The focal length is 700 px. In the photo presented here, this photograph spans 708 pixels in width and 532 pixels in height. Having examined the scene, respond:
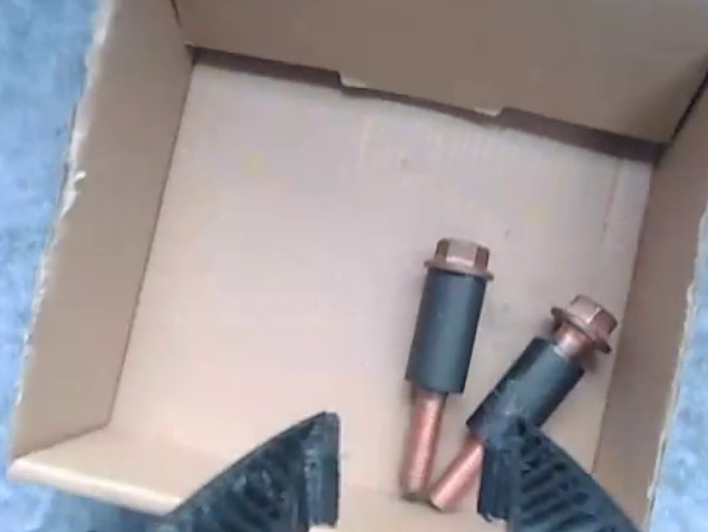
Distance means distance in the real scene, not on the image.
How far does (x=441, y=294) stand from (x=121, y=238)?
0.306 ft

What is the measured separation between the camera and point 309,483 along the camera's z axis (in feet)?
0.366

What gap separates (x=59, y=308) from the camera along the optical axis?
7.12 inches

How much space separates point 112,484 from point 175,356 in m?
0.057

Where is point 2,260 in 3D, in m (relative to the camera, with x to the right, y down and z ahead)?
(-0.113, -0.001, 0.232)

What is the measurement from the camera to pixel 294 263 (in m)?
0.219

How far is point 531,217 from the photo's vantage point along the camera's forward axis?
8.40 inches

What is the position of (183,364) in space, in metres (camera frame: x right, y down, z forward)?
(-0.053, 0.031, 0.219)

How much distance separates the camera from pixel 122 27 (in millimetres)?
187

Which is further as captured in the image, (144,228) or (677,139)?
(144,228)

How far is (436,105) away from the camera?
220mm

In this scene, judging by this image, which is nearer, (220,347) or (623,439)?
(623,439)

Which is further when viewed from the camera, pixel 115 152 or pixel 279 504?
pixel 115 152

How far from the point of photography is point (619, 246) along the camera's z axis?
0.210 meters

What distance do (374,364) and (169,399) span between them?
0.065 metres

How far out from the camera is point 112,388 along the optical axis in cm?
21.7

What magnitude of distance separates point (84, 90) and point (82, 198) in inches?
1.05
